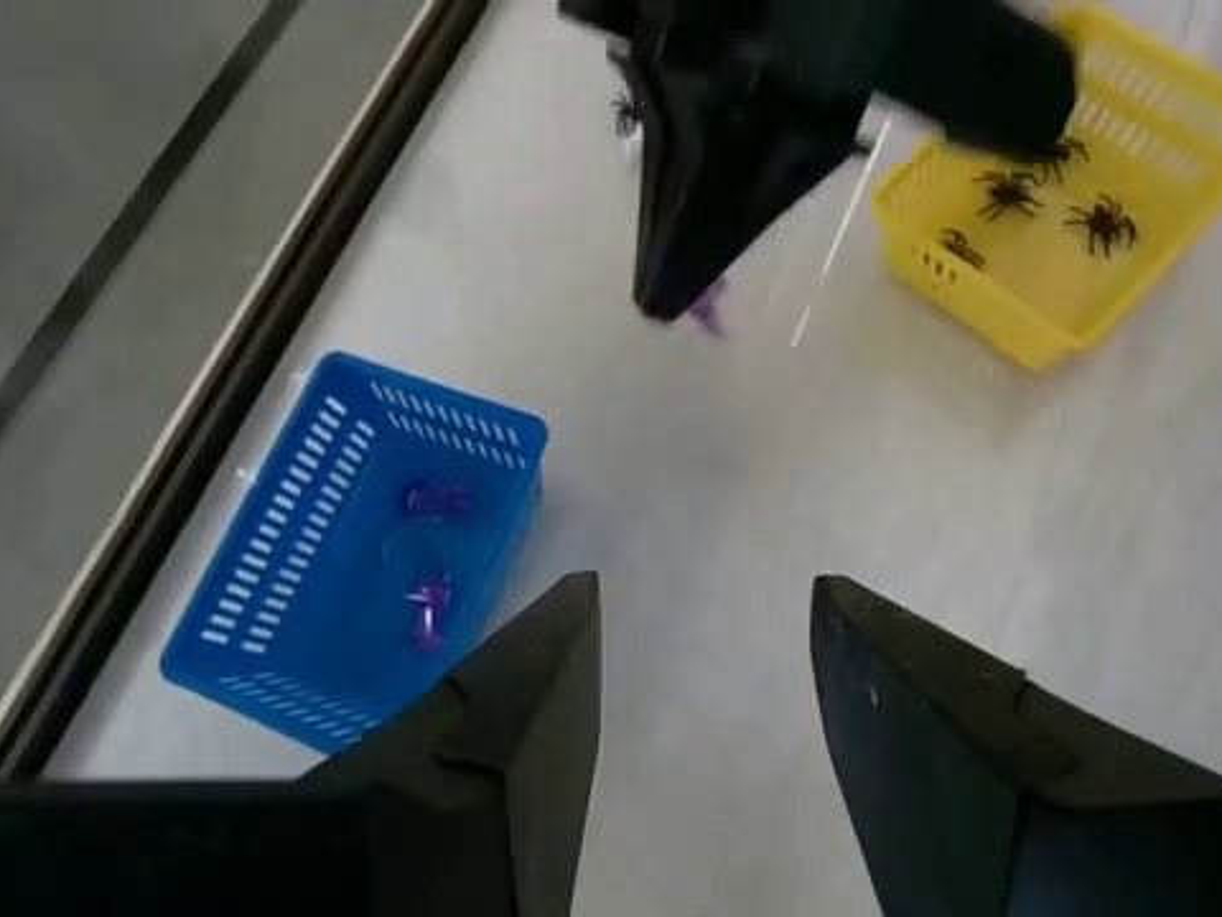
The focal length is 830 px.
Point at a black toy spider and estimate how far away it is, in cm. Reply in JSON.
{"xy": [1009, 187], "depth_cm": 41.0}
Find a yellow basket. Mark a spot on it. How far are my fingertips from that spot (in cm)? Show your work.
Where the fingertips would meet: at (709, 610), depth ≈ 11.0 cm
Yellow basket: at (1177, 128), depth ≈ 38.2 cm
Forward = object depth - fingertip depth = 38.2 - 11.0 = 27.2 cm
Right of the fingertips ≈ 24.5 cm
Down from the fingertips ≈ -17.7 cm
Total distance = √(forward² + right² + down²) = √(27.2² + 24.5² + (-17.7)²) = 40.7 cm
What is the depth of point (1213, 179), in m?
0.377
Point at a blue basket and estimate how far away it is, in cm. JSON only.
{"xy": [296, 648], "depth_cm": 37.8}
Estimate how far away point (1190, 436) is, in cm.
36.3
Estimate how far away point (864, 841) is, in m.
0.088
